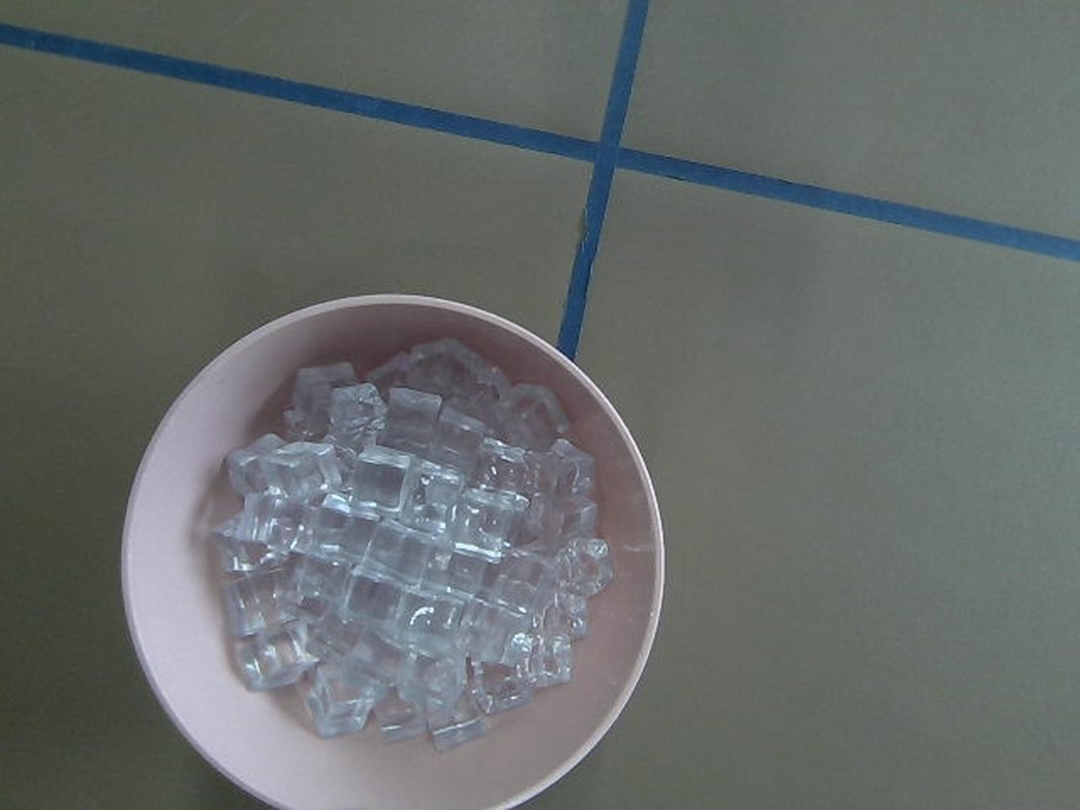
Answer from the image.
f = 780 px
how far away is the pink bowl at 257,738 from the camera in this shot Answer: approximately 0.316 m
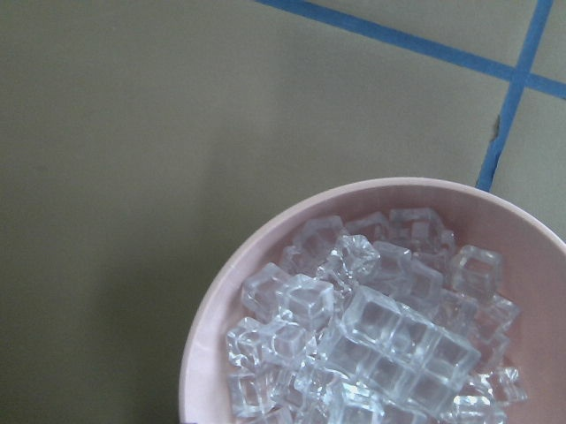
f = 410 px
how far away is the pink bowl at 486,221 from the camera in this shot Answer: approximately 0.204 m
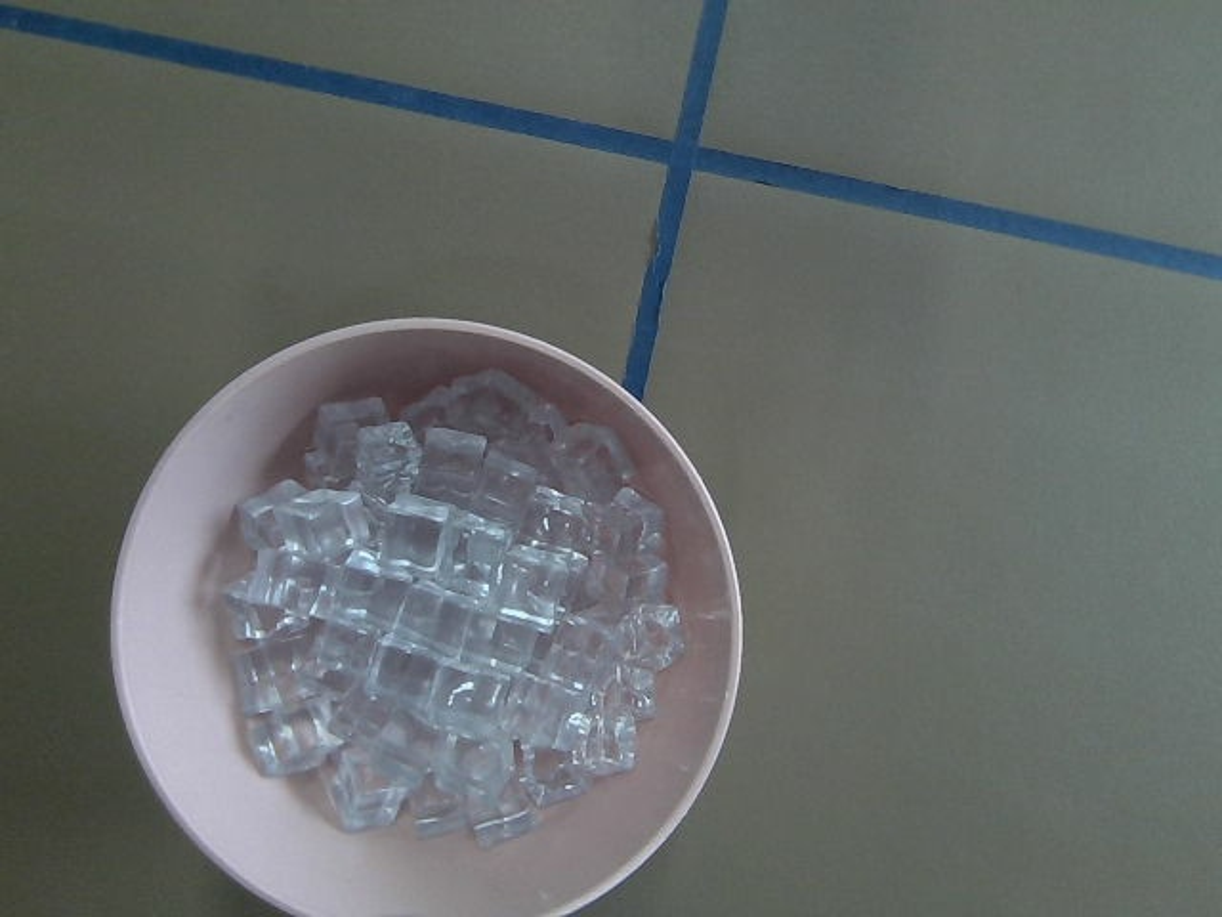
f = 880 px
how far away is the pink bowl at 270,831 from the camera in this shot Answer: approximately 0.308 m
